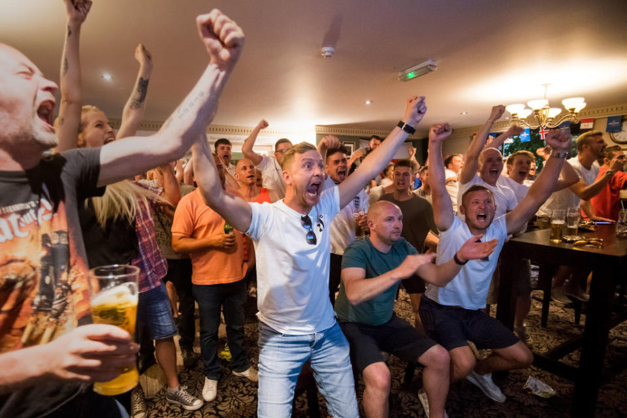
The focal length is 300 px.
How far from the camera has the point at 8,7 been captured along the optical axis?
2701 mm

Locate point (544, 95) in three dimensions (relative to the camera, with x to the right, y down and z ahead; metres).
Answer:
(4.94, -2.42, 6.45)

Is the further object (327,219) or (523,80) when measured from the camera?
(523,80)

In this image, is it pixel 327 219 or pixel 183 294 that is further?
pixel 183 294

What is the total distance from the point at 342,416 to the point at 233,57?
160 cm

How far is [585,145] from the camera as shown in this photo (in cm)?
354

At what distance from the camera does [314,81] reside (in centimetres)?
529

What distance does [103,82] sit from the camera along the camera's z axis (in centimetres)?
483

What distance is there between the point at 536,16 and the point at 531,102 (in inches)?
110

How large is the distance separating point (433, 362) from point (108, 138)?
76.8 inches

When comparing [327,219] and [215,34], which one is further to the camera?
[327,219]

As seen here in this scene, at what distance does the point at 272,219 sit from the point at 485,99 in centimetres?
718

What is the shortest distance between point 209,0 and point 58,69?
320cm

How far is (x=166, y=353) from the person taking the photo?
1.96 meters

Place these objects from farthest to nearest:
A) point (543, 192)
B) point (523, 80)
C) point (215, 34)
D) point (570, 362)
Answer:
point (523, 80), point (570, 362), point (543, 192), point (215, 34)

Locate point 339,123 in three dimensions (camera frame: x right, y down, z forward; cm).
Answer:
(89, -286, 1009)

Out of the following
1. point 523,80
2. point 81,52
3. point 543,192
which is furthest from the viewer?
point 523,80

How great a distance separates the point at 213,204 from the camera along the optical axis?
1.28 metres

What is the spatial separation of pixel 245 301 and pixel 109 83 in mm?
4656

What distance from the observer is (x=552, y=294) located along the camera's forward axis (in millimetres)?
3680

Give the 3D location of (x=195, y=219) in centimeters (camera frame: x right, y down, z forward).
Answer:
(-86, 8, 220)

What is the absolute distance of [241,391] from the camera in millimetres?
2242

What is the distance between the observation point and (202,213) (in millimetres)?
2193
